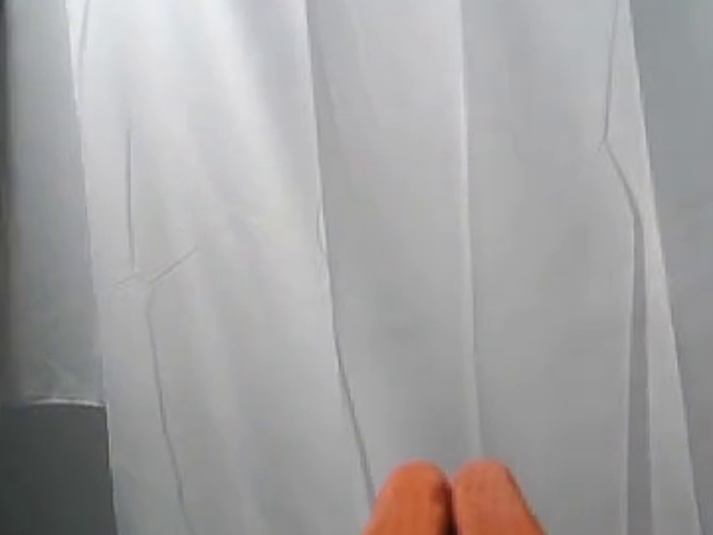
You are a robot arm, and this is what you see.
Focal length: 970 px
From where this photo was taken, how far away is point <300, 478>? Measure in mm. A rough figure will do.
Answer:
748
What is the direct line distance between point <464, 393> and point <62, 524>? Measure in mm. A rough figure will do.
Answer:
335
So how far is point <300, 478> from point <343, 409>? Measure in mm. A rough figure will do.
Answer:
63
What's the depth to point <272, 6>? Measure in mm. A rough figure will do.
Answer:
739
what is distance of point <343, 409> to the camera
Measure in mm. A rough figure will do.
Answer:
742
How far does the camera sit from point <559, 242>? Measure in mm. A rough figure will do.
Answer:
714
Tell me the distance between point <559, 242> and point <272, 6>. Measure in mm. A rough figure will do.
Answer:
277
